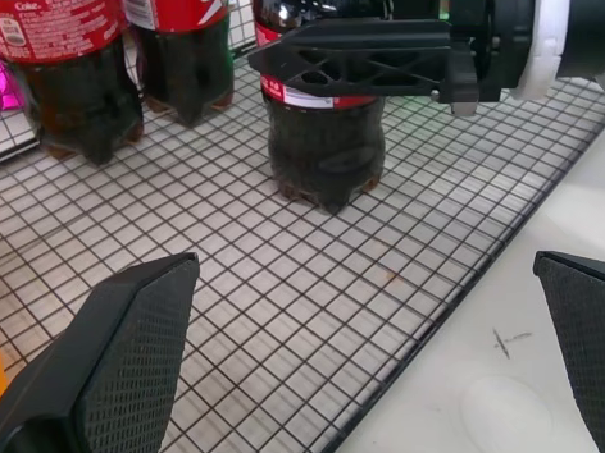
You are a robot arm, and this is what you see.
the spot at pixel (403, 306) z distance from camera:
9.1 in.
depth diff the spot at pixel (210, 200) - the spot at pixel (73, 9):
1.8 in.
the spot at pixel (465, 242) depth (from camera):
10.2 in.
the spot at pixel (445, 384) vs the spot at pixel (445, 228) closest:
The spot at pixel (445, 384).
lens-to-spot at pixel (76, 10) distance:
9.5 in.
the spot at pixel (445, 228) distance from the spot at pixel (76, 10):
8.4 in.
